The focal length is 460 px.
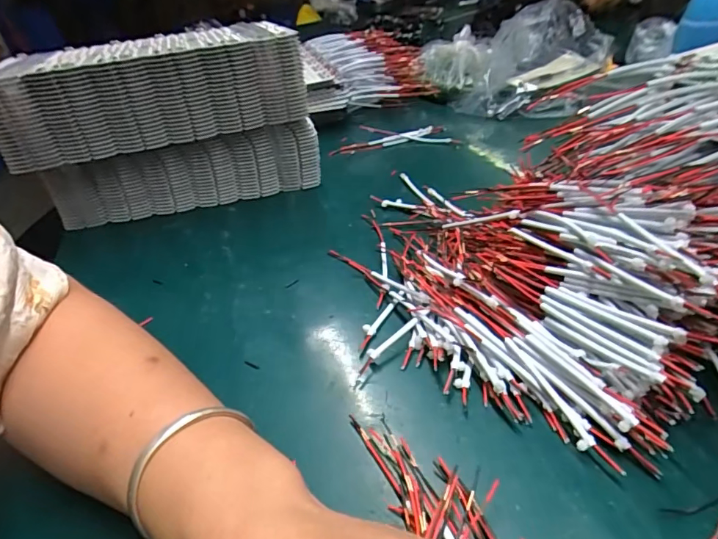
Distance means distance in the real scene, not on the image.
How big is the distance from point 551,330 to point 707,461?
0.324 feet

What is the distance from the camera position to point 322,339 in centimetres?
33.9

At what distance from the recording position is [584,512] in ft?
0.72

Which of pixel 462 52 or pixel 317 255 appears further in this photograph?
pixel 462 52

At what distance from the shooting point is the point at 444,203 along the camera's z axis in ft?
1.54

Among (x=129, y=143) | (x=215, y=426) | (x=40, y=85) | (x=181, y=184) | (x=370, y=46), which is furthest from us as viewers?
(x=370, y=46)

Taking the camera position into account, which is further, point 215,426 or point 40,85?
point 40,85

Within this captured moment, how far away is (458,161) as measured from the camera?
2.047ft

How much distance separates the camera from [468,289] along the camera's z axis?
1.056ft

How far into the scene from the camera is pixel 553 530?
8.51 inches

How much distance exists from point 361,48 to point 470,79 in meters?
0.20

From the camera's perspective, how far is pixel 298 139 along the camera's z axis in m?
0.53

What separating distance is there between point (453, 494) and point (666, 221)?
0.20 m

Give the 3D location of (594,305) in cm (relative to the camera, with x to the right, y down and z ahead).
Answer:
(14.1, 2.1, 27.4)

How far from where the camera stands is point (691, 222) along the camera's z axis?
0.26 m

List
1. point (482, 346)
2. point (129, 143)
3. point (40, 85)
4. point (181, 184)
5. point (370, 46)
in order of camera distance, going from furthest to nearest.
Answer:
point (370, 46)
point (181, 184)
point (129, 143)
point (40, 85)
point (482, 346)

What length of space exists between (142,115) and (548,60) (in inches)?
26.48

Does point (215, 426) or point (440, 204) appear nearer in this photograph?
point (215, 426)

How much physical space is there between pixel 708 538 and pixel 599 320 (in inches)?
4.43

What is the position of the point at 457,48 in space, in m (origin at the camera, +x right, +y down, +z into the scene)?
(0.174, -0.392, 0.806)

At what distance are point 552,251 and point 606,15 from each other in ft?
3.43

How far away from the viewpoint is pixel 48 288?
0.26 meters

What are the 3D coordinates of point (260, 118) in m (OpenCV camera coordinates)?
(-0.107, -0.165, 0.499)
